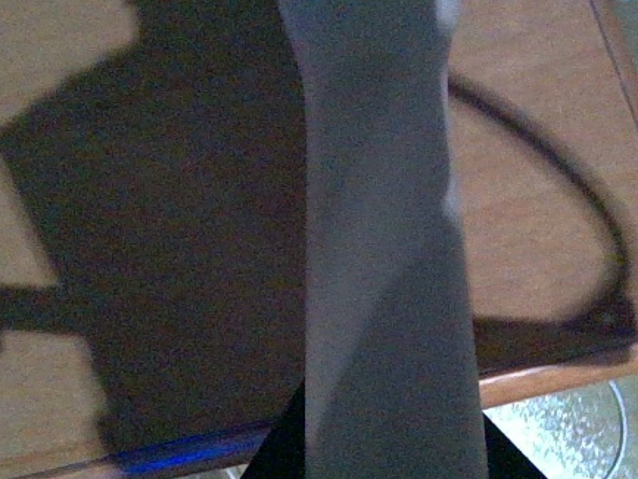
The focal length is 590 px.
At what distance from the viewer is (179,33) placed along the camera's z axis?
19.0 cm

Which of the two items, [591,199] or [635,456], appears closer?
[591,199]

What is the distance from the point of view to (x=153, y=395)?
0.558 ft

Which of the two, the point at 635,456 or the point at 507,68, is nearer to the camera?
the point at 507,68

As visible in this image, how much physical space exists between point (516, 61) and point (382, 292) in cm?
12.1

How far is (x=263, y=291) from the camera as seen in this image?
17.0 cm

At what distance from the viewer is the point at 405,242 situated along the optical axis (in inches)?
3.05

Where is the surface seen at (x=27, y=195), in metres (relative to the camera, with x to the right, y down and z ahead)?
(-0.093, -0.014, 0.189)

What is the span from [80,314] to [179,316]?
0.032m

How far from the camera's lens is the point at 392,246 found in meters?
0.077

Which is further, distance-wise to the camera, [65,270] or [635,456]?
[635,456]

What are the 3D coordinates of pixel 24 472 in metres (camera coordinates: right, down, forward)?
(-0.088, 0.070, 0.172)

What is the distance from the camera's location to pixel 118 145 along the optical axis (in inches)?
7.35

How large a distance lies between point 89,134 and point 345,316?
0.470 feet

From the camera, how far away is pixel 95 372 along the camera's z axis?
0.572 ft

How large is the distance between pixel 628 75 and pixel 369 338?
134 mm

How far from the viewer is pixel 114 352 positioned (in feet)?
0.572

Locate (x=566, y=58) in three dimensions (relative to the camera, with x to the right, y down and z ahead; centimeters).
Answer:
(7.0, -5.1, 16.7)

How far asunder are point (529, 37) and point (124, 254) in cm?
13.6

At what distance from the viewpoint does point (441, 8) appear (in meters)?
0.093

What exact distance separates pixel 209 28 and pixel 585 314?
0.141 meters
